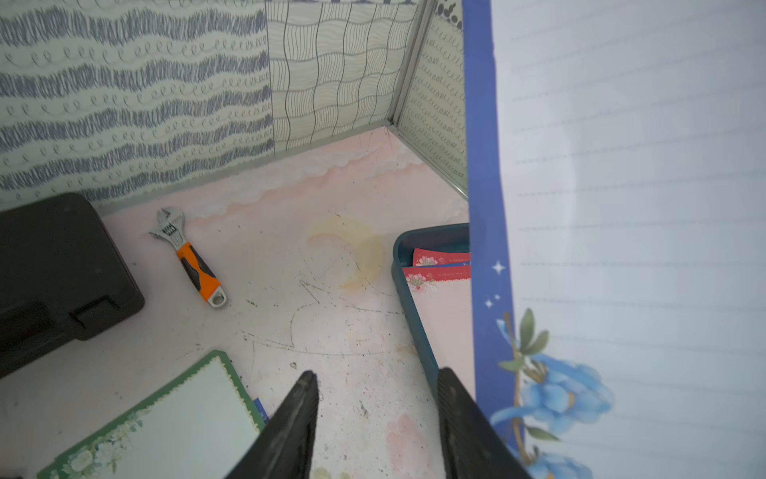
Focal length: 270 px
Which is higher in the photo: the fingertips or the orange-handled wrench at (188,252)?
In the photo, the orange-handled wrench at (188,252) appears higher than the fingertips.
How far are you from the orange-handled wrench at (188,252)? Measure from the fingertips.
Measured from the fingertips, the orange-handled wrench at (188,252) is 43.2 cm away.
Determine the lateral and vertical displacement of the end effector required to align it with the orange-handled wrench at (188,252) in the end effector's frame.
The in-plane displacement from the gripper axis to the orange-handled wrench at (188,252) amounts to 29.0 cm to the left and 12.4 cm down.
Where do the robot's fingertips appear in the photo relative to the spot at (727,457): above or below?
The robot's fingertips appear above the spot at (727,457) in the photo.
